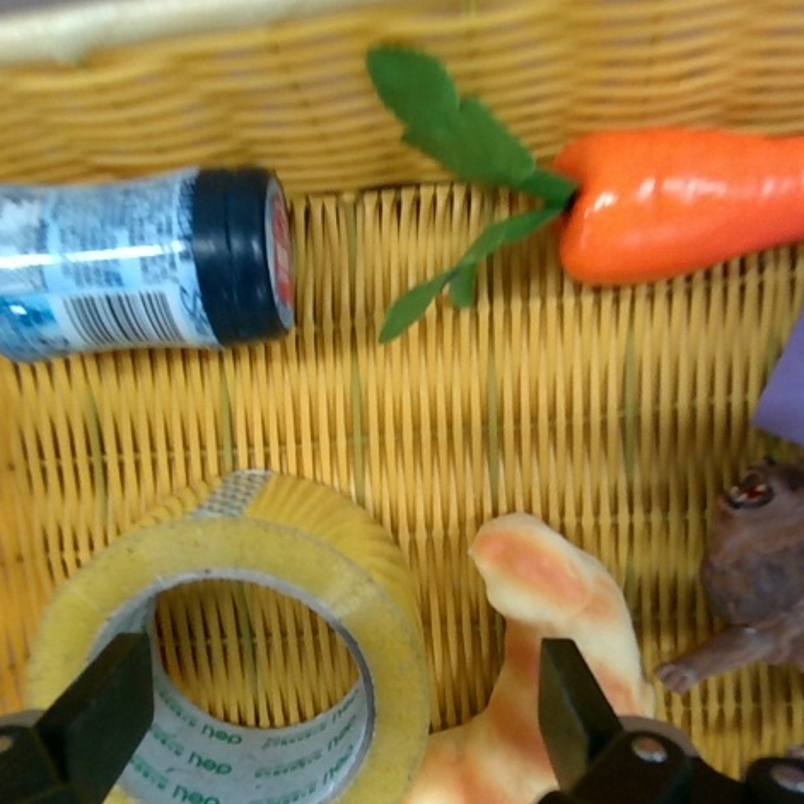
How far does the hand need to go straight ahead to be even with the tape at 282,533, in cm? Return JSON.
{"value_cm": 1.2}
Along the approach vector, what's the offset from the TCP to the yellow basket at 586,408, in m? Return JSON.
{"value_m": 0.057}
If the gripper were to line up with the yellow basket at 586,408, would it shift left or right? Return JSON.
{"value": "right"}
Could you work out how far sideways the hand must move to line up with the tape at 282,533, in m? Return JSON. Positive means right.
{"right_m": -0.018}
